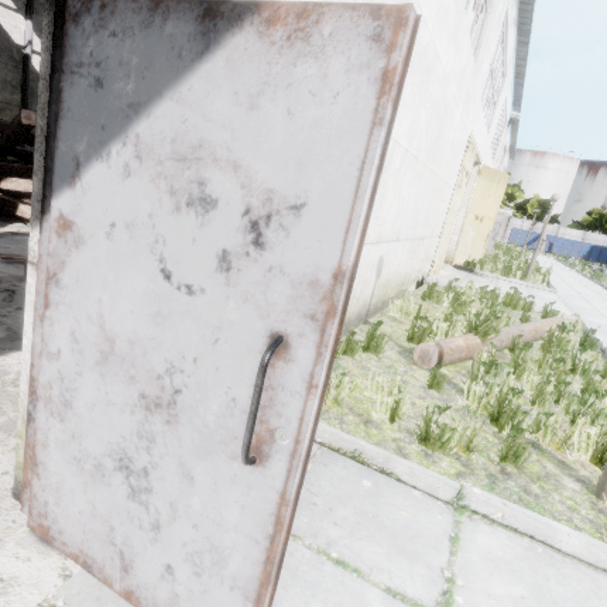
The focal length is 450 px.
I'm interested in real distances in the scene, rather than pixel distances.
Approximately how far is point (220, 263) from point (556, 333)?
8259mm

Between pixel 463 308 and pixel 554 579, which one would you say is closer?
pixel 554 579

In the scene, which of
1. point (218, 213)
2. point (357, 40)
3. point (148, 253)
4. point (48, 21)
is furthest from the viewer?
point (48, 21)

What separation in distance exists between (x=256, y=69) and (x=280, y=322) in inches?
27.9

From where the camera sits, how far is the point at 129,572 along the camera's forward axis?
1750 mm

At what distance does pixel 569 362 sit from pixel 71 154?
707cm

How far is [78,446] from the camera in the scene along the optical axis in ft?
5.79

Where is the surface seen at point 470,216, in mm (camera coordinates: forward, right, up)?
(17799, 6367, 3350)

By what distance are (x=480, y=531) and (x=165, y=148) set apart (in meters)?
2.88

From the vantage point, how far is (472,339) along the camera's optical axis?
20.7 feet

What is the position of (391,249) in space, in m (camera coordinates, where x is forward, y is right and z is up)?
(7.46, 1.41, 0.89)

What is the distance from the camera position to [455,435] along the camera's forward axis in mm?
3744

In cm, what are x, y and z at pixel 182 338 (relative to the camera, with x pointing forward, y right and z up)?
(148, -40, -11)

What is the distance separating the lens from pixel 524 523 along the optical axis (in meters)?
2.97

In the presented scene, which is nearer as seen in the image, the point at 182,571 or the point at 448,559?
the point at 182,571

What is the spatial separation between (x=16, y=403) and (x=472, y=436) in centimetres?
340

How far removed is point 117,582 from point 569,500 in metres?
3.25

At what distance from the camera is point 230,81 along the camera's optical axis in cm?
127

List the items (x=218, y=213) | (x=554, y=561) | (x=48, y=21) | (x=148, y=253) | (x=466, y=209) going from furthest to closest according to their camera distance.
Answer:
(x=466, y=209)
(x=554, y=561)
(x=48, y=21)
(x=148, y=253)
(x=218, y=213)

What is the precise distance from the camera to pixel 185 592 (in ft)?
5.38

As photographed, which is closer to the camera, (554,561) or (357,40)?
(357,40)

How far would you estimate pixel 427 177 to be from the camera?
27.5ft

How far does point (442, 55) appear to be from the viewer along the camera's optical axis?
263 inches
